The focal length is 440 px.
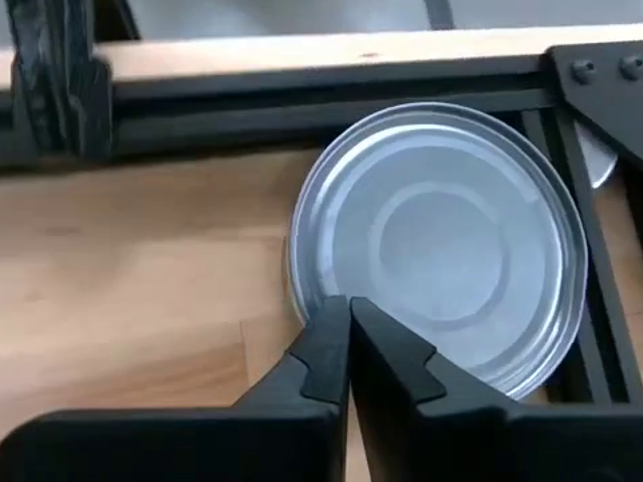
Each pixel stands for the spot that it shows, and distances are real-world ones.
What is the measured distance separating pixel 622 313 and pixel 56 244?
0.187m

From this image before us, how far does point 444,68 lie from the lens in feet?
0.513

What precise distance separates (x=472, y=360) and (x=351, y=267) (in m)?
0.047

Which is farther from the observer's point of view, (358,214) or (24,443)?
(358,214)

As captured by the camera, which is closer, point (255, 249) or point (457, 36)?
point (255, 249)

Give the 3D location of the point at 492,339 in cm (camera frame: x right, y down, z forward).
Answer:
(5.1, 3.0, 13.2)

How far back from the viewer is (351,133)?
5.01 inches

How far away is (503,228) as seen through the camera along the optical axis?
136mm

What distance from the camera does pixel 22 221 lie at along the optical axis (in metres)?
0.131

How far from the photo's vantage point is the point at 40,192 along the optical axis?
0.133 metres

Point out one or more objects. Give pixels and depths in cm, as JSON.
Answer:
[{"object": "lone silver-topped tin", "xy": [444, 248], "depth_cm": 13.1}, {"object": "corner bracket", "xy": [638, 93], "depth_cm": 16.7}]

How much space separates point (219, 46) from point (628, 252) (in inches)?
6.72

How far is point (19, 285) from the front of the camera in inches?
5.03

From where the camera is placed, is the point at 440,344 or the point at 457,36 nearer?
the point at 440,344

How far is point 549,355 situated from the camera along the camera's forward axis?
0.435ft

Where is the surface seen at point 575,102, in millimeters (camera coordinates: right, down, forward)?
(92, -50, 159)

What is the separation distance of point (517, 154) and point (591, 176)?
4.4 cm

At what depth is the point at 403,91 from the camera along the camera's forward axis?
0.498 feet
